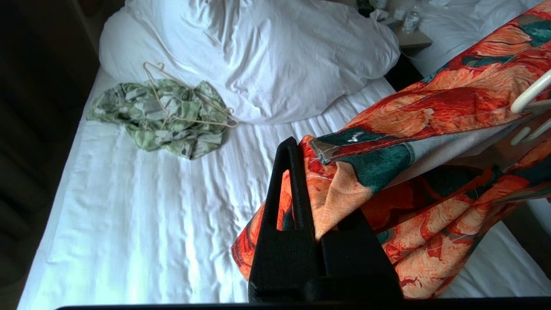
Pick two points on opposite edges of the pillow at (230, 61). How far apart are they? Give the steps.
True span ≈ 112.3 cm
Opposite edges: (100, 61), (395, 61)
Span in the image = 395 − 100 = 295 px
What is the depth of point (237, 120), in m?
0.91
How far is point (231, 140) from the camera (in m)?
0.90
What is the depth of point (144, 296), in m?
0.59
